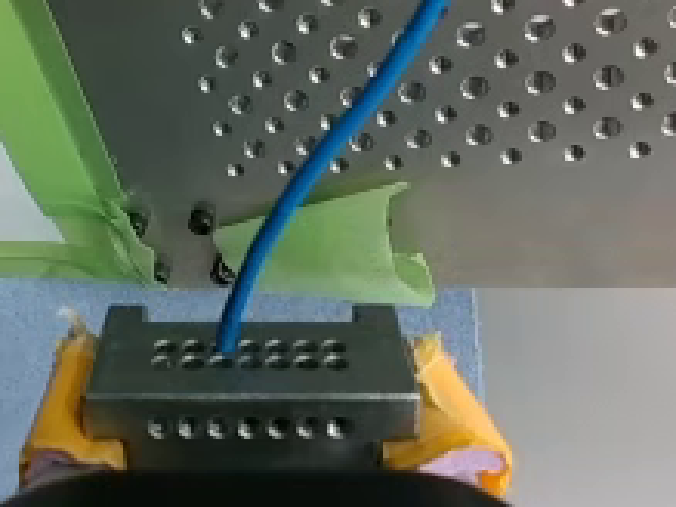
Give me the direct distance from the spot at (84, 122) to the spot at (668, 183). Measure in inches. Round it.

8 in.

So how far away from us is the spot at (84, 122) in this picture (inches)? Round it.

14 in.

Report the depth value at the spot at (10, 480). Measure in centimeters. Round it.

50 cm.

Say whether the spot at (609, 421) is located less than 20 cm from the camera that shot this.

Nope.

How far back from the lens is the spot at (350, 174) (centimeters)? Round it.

35 cm.

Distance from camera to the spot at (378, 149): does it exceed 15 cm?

Yep.

